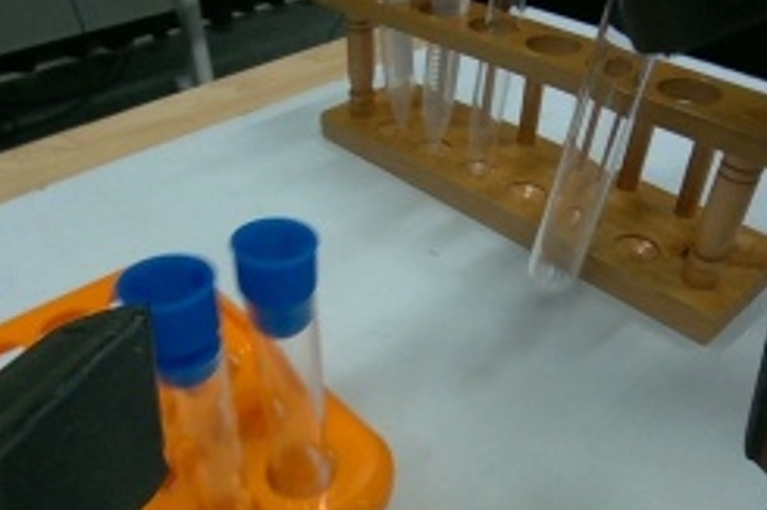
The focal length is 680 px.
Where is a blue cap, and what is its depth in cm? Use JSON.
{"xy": [273, 242], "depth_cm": 12.7}
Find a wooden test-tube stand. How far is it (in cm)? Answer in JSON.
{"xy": [680, 258], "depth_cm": 28.4}
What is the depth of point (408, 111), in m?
0.366
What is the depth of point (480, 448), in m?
0.231
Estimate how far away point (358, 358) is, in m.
0.263
